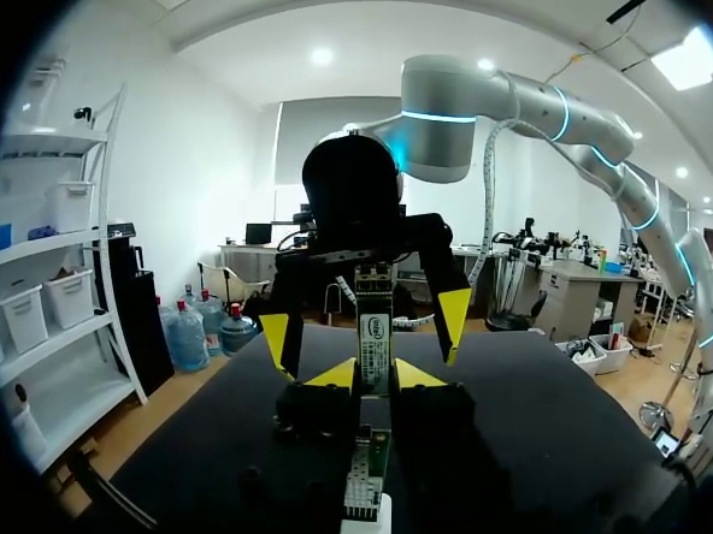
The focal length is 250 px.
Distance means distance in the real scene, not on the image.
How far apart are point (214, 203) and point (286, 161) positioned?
3.520 feet

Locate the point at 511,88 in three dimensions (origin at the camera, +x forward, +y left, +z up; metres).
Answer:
(0.215, -0.190, 0.228)

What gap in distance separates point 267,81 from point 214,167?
111.9 cm

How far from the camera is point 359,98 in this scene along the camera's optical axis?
263.1cm

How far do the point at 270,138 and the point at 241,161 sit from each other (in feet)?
1.740

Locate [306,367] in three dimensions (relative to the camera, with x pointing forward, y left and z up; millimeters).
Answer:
(415, 90, -176)

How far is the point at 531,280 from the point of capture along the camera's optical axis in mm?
1814

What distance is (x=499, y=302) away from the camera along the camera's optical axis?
2.249m

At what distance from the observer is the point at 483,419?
271 mm

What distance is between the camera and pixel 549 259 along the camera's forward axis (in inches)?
65.04

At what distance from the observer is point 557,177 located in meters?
2.207

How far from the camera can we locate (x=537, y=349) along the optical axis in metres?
0.435

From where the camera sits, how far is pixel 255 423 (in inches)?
10.52

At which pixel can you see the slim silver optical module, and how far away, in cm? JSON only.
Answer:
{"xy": [373, 325], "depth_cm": 10.8}

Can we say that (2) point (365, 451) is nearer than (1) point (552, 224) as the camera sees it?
Yes

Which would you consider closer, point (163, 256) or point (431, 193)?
point (163, 256)

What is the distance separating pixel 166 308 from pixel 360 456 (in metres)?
1.927
